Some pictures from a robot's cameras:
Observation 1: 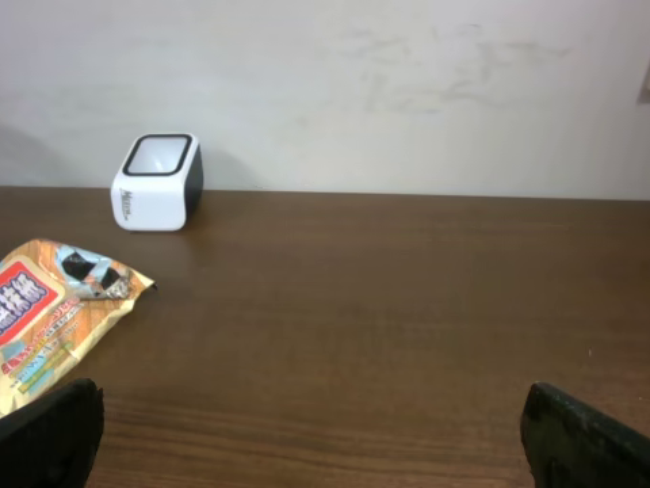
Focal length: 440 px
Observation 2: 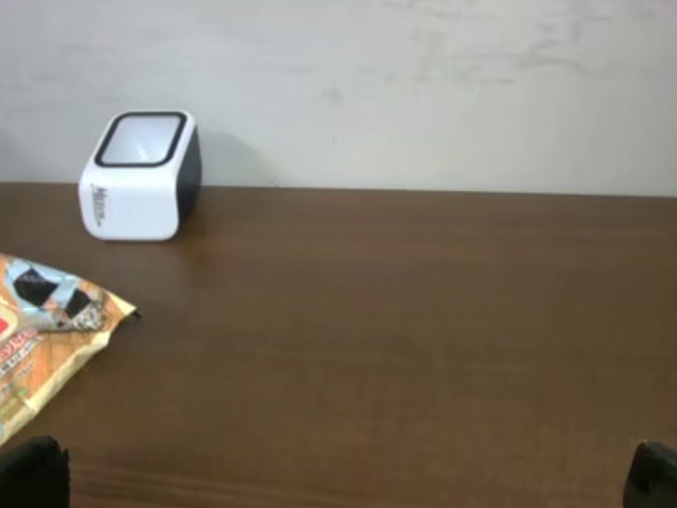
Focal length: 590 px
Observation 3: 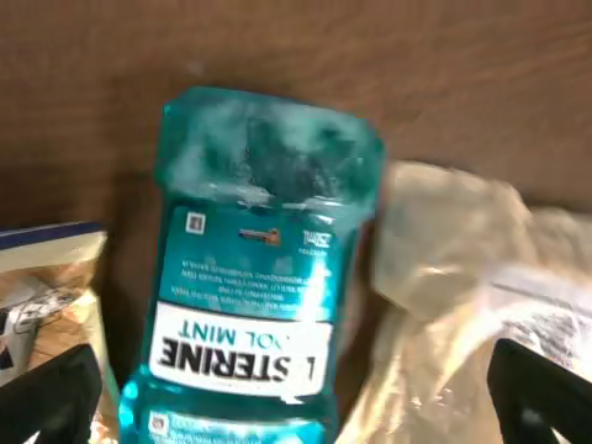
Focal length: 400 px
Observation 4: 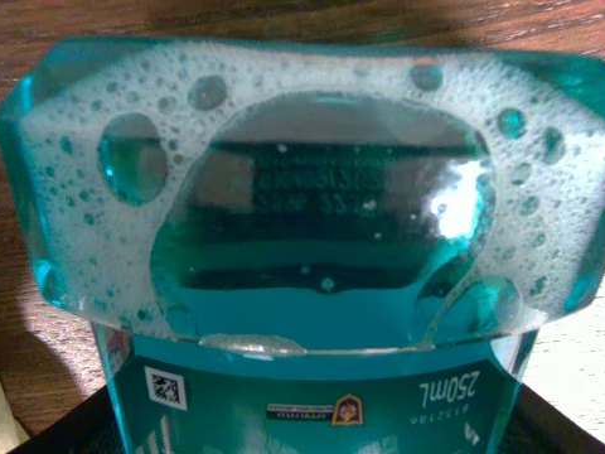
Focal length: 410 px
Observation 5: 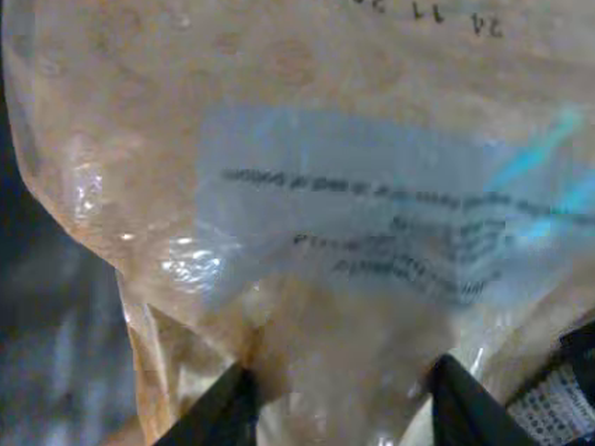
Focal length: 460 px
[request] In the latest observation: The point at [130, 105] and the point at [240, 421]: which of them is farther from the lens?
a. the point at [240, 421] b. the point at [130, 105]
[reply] b.
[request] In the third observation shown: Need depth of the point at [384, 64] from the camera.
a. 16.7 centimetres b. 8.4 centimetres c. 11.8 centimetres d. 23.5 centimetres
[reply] a.
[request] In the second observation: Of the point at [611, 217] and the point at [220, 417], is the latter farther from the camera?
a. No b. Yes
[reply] a.
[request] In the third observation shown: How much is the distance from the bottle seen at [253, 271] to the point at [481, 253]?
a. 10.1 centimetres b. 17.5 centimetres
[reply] a.
